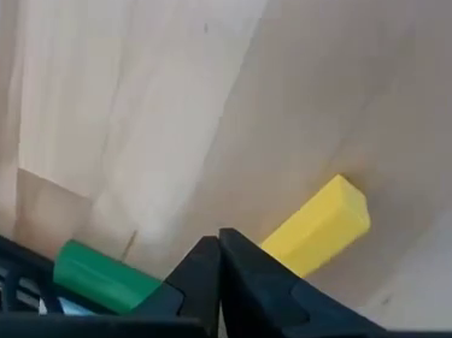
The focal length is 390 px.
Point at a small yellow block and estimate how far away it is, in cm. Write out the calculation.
Location: (329, 223)
Endpoints: (301, 208), (340, 251)
Size in the image = √((340 - 301)² + (251 - 208)²) = 58 px
True size ≈ 2.3 cm
Distance from the camera = focal length × true size / size in the image = 390 × 2.3 / 58 = 15.5 cm
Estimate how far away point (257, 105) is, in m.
0.155
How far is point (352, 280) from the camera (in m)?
0.182
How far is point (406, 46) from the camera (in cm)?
12.9
